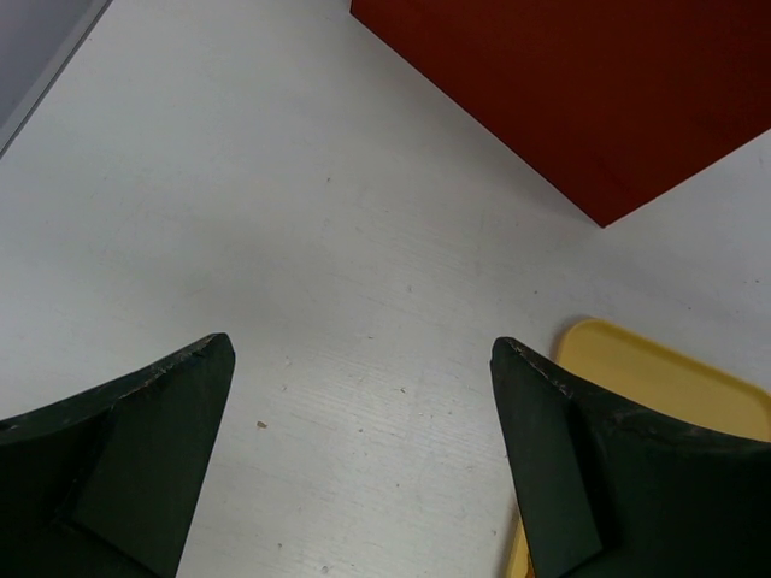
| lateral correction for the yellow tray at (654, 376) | right: 24.5 centimetres |
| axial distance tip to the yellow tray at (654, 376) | 12.2 centimetres |
